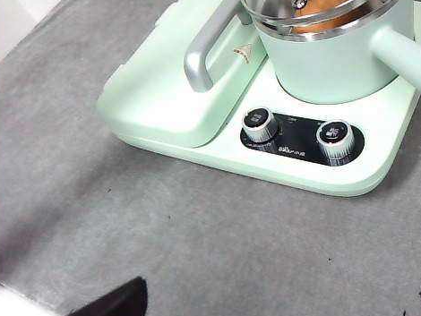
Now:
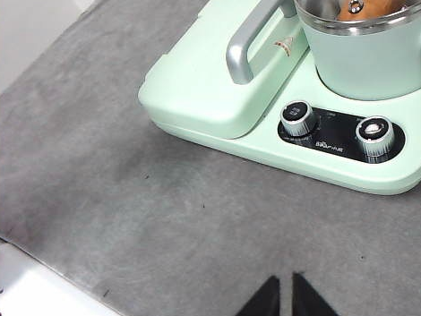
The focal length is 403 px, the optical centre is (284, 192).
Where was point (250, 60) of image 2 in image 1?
[209, 68]
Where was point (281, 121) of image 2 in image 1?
[243, 128]
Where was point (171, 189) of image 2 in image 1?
[135, 201]
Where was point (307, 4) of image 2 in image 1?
[263, 11]
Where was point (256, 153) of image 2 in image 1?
[220, 161]
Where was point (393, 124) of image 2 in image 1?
[352, 127]
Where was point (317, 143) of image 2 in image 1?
[280, 148]
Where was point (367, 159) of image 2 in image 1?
[329, 162]
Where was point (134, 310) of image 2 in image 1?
out of view
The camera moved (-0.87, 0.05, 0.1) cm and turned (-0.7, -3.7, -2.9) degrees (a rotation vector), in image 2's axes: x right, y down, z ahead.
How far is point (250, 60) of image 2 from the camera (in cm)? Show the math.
Same point in image 1: (209, 68)
Lens distortion: small
Without the rotation = (209, 68) rotated by (0.7, 3.7, 2.9) degrees = (242, 61)
Shift in x = 242 - 250 = -8 px, too small to triangulate
Depth ≈ 43.6 cm
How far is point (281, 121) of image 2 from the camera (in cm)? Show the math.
Same point in image 1: (243, 128)
Lens distortion: small
Without the rotation = (243, 128) rotated by (0.7, 3.7, 2.9) degrees = (272, 122)
Shift in x = 272 - 281 = -9 px, too small to triangulate
Depth ≈ 41.8 cm
